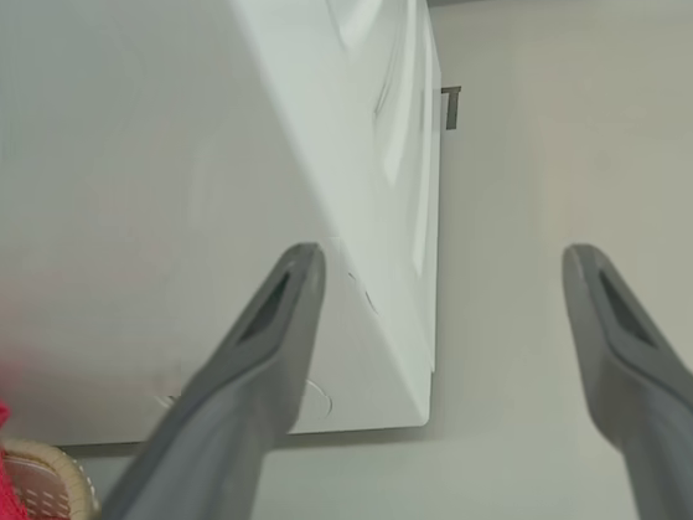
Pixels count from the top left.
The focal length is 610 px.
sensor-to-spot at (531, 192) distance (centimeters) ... 60.1
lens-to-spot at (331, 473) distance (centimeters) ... 46.2
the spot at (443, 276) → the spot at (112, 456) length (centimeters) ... 31.3
